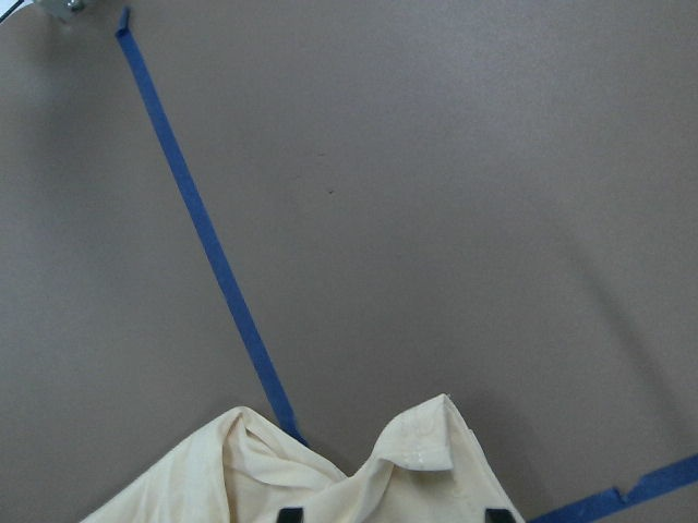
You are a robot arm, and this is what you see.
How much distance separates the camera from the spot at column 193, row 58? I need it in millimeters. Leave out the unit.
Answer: 300
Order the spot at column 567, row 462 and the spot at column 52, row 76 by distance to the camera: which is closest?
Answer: spot at column 567, row 462
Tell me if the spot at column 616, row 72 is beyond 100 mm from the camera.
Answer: Yes.
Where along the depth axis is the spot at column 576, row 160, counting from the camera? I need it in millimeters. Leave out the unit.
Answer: 237
